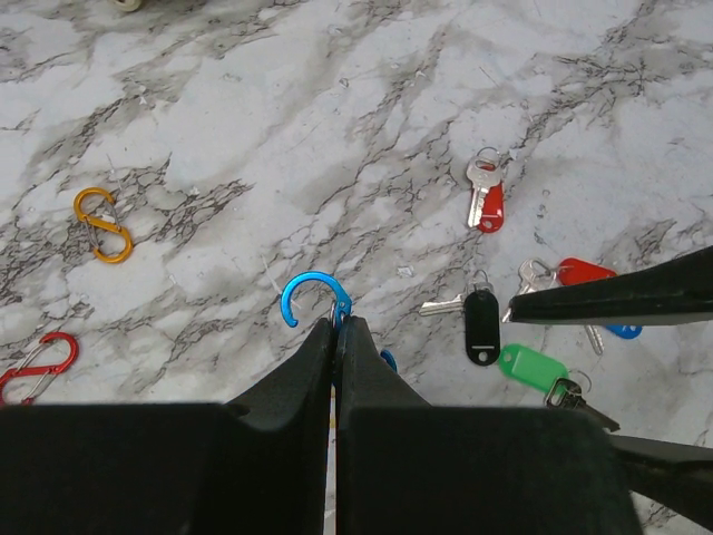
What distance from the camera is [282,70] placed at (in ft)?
1.02

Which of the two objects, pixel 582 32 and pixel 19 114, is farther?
pixel 582 32

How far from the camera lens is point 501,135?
1.048 feet

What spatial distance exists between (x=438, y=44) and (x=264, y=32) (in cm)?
13.0

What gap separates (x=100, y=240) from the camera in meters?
0.27

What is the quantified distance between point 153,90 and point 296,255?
0.500 feet

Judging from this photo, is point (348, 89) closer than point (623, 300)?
No

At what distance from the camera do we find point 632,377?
0.29 meters

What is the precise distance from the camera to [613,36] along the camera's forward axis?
1.158 ft

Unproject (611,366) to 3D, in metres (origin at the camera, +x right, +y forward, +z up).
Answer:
(0.168, 0.290, -0.062)

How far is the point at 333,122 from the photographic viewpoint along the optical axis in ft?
1.00

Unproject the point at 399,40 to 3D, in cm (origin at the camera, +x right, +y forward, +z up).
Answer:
(2.9, 32.8, 17.6)

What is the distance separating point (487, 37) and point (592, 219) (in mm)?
162

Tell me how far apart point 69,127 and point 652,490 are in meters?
0.35

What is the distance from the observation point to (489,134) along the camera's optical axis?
0.32 metres

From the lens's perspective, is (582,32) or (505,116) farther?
(582,32)

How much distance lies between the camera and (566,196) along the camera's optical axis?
31.4 centimetres

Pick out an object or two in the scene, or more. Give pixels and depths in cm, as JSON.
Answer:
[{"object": "blue S-shaped clip", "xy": [313, 299], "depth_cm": 27.8}]
